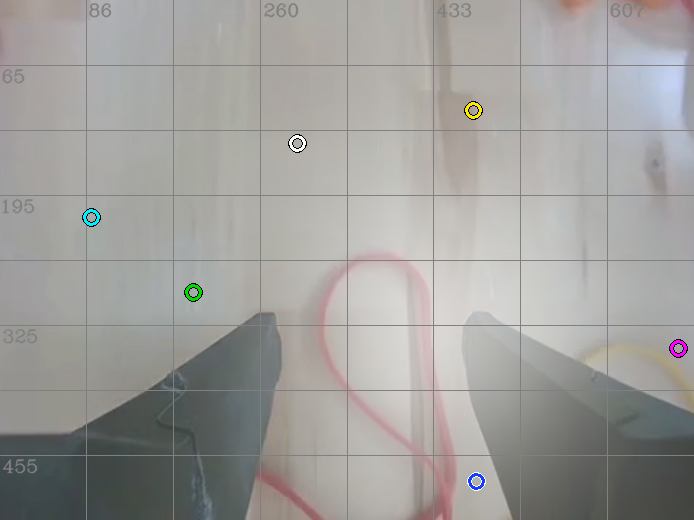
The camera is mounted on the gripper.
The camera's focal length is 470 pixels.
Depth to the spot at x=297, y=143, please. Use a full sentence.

The spot at x=297, y=143 is at a depth of 13.2 centimetres.

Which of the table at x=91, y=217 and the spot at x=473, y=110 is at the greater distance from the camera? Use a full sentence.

Measured from the camera, the farther of the table at x=91, y=217 and the spot at x=473, y=110 is the spot at x=473, y=110.

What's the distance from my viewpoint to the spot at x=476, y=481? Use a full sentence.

Looking through the camera, the spot at x=476, y=481 is about 13.1 centimetres away.

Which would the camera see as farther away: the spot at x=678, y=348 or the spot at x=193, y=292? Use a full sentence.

Comparing the spot at x=678, y=348 with the spot at x=193, y=292, the object at greater depth is the spot at x=678, y=348.

